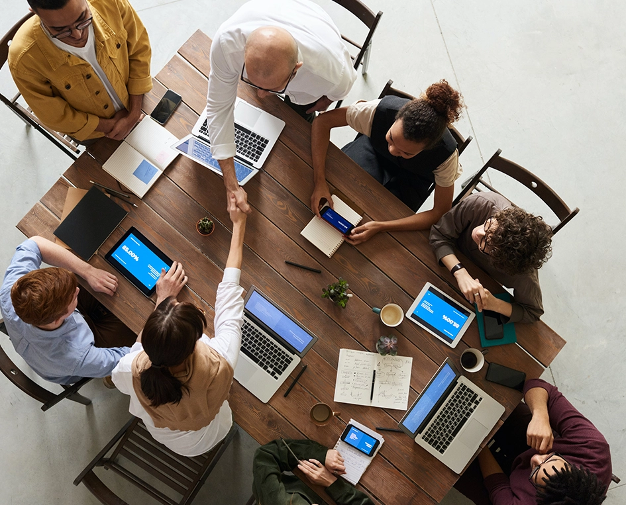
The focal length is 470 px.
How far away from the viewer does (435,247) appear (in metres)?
2.18

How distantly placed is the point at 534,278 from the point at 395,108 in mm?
989

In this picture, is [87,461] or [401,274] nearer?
[401,274]

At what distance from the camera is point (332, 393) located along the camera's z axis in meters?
2.06

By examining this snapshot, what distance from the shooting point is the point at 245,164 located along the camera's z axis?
2221mm

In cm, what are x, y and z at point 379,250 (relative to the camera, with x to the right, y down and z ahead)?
(31, -1, 220)

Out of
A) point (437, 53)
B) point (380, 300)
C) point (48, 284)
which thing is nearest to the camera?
point (48, 284)

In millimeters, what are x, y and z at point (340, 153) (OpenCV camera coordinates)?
(133, -486, 2279)

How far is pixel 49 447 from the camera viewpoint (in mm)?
2756

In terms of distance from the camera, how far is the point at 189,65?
7.47ft

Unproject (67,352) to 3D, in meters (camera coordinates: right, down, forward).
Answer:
(-1.04, 0.42, 1.97)

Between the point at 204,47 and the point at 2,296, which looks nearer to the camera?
the point at 2,296

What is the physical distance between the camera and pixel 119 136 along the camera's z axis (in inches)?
86.1

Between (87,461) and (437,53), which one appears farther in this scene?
(437,53)

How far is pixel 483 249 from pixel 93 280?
66.9 inches

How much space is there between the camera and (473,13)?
11.3 feet

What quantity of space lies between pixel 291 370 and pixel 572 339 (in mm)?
2029

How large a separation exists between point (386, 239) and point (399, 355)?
54 centimetres

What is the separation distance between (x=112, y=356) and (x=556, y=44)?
3.62 m

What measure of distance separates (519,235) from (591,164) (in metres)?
1.92

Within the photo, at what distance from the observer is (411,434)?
6.68 ft

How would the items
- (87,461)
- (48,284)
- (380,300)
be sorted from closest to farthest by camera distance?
(48,284) < (380,300) < (87,461)

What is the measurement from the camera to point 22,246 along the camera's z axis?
2.01m
